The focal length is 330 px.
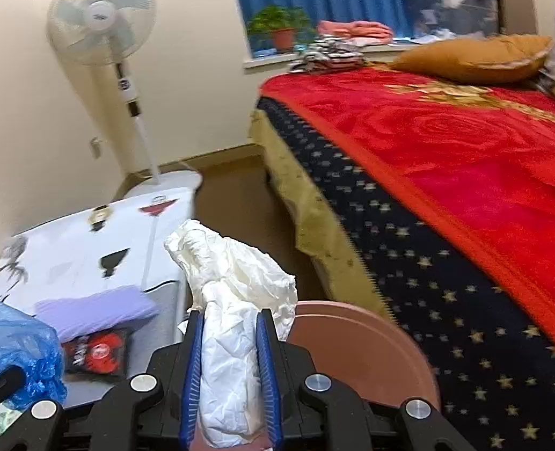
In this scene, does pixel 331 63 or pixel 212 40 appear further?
pixel 212 40

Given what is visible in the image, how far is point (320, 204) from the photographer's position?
1.755 feet

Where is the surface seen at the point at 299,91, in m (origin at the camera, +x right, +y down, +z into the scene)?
(0.061, -0.325, 0.755)

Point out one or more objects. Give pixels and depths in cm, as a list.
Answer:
- red-black snack packet [99,351]: 30.0 cm
- fan [101,24]: 95.0 cm
- purple sponge [96,308]: 32.8 cm
- crumpled white plastic bag [235,298]: 11.9 cm
- blue bag [21,346]: 18.4 cm
- pink bin [370,346]: 33.7 cm

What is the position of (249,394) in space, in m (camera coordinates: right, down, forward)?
(-0.008, 0.054, 0.096)

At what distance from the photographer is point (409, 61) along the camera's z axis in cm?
83.6

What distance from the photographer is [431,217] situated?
0.839 feet

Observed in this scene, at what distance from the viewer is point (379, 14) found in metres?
1.99

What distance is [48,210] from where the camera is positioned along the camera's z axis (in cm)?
82.9

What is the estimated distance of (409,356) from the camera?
0.29 meters

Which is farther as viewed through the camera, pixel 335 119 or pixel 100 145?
pixel 100 145

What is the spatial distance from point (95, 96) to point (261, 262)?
1.63 meters

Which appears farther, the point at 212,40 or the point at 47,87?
the point at 212,40

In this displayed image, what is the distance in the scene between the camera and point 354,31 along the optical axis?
154.8 cm

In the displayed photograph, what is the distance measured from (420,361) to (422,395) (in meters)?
0.03

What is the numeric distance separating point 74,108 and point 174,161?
0.62 m

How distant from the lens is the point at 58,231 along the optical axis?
602 mm

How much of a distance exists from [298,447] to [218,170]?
5.530 ft
